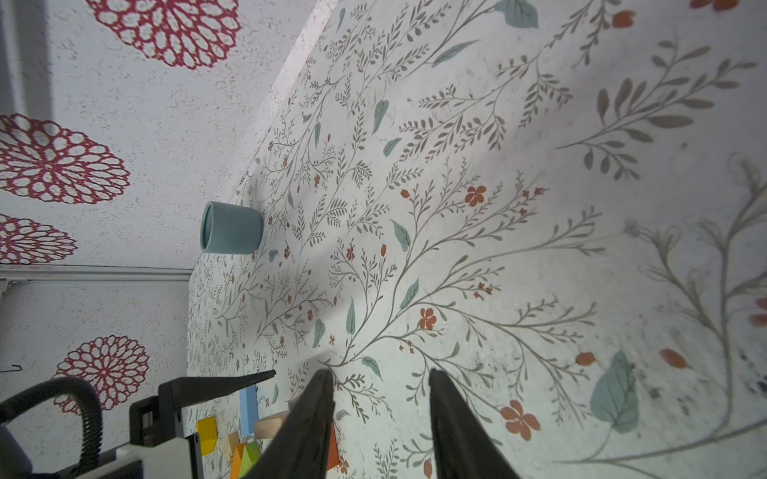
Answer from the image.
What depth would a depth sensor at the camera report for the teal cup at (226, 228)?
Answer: 40.3 cm
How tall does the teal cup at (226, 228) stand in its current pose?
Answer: 7.4 cm
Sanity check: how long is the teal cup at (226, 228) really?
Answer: 10.4 cm
